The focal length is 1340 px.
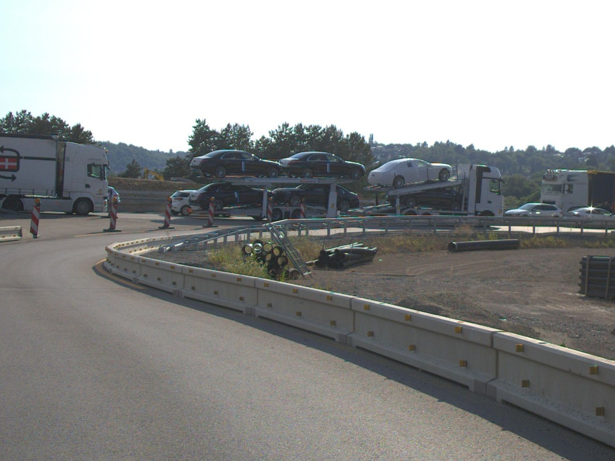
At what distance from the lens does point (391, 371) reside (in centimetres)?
1223

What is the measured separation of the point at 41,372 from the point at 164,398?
1941 millimetres

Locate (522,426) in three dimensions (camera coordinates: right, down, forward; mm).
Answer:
(1466, 1330, 9102)

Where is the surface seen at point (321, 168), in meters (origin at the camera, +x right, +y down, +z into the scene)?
(0.79, -3.53, 75.80)

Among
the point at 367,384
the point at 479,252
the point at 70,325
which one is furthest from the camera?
the point at 479,252

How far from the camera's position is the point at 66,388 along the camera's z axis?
10907 mm

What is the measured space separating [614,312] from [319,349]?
14851 millimetres

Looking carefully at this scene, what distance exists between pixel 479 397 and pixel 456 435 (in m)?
1.80

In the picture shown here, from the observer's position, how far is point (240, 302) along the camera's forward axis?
756 inches

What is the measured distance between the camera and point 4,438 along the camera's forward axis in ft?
28.4

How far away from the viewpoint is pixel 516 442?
8.58 metres

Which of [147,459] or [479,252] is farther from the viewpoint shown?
[479,252]

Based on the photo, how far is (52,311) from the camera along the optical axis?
721 inches

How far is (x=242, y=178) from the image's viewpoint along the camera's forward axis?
7331 cm

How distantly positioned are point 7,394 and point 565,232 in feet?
218

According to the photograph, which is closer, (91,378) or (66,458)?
(66,458)

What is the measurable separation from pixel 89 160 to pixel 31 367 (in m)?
58.3

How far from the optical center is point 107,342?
14499mm

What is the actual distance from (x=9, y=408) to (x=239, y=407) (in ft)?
5.62

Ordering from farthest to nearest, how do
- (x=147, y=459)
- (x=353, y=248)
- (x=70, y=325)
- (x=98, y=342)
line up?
(x=353, y=248)
(x=70, y=325)
(x=98, y=342)
(x=147, y=459)

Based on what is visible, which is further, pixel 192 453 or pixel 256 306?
pixel 256 306

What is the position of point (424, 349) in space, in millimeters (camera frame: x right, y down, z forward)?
(1050, 1063, 12011)

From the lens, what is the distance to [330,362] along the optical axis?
12770mm
